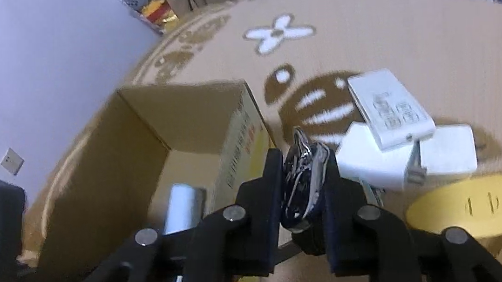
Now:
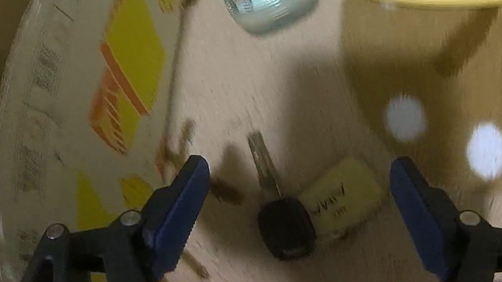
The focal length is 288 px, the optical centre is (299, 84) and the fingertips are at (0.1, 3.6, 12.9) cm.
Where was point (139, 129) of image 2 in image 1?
out of view
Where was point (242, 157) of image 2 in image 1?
out of view
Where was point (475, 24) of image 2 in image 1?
[492, 247]
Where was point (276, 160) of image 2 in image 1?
out of view
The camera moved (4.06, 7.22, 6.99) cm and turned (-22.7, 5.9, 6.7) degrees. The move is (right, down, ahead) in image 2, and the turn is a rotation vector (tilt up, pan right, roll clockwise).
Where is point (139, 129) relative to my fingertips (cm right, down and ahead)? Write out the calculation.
Match in image 1: out of view, so can't triangulate
Depth ≈ 13.5 cm
Right of the camera ≈ -8.4 cm
Down from the camera ≈ 2.4 cm
From the fingertips = (right, down, depth) - fingertips = (-8.4, 2.4, 13.5) - (0.1, 3.6, 12.9) = (-8.5, -1.2, 0.6) cm
If I closed now, would that point be between the fingertips? no
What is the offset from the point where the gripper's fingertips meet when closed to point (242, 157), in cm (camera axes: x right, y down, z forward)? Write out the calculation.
Match in image 1: out of view, so can't triangulate
Depth ≈ 14.5 cm
Right of the camera ≈ -3.0 cm
Down from the camera ≈ 3.8 cm
From the fingertips = (right, down, depth) - fingertips = (-3.0, 3.8, 14.5) - (0.1, 3.6, 12.9) = (-3.1, 0.2, 1.6) cm
If I closed now, would that point be between the fingertips? maybe
